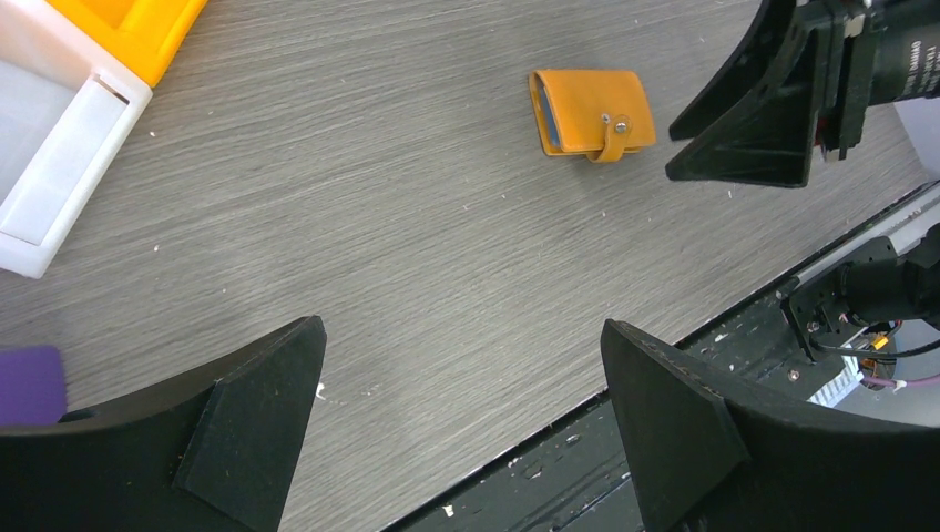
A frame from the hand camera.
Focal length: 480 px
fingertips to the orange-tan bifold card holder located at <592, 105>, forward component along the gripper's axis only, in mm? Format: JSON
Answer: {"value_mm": 280}
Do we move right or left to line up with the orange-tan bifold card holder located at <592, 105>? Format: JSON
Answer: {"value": "right"}
